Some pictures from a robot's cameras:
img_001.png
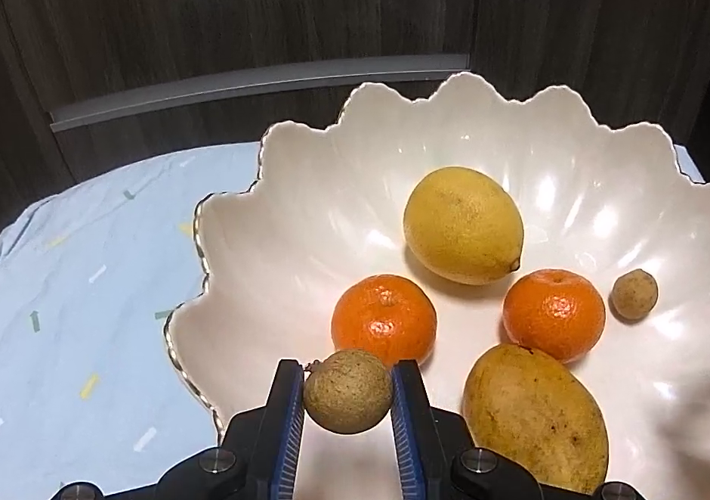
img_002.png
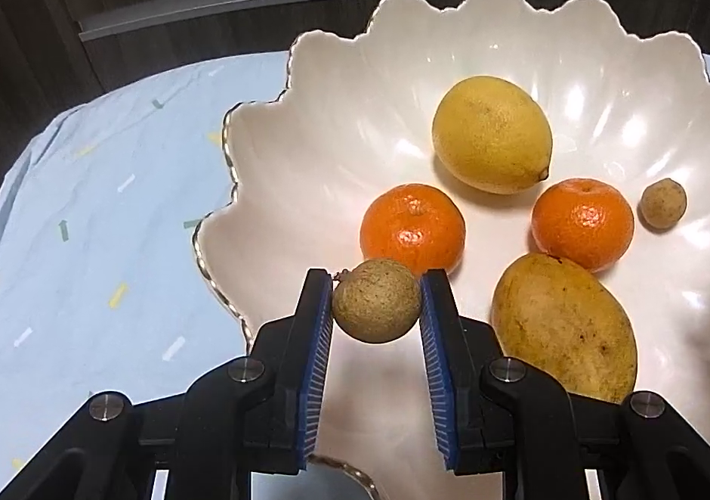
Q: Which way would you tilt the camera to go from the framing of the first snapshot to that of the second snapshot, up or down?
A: down
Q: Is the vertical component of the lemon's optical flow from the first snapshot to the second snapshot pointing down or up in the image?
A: up
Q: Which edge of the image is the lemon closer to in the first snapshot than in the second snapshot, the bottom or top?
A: bottom
